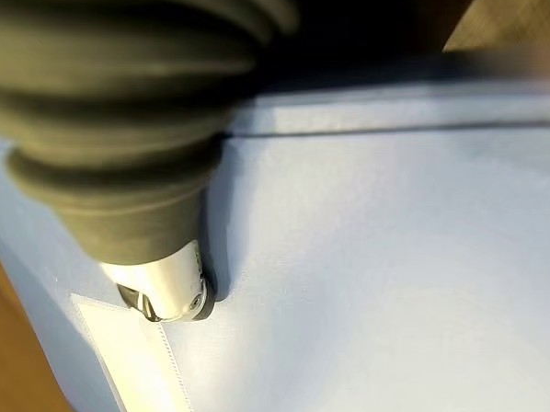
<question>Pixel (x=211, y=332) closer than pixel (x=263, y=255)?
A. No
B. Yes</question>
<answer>A</answer>
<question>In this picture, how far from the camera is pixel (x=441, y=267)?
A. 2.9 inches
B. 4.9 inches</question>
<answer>A</answer>
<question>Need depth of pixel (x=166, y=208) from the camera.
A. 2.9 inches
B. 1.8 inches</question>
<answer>A</answer>
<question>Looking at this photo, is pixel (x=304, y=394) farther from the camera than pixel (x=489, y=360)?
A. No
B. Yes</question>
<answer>B</answer>
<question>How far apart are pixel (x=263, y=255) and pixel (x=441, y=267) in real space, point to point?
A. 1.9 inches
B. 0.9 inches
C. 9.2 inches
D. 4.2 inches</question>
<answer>A</answer>
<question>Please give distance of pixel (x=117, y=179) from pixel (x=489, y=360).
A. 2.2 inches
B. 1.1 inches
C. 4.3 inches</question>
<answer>C</answer>
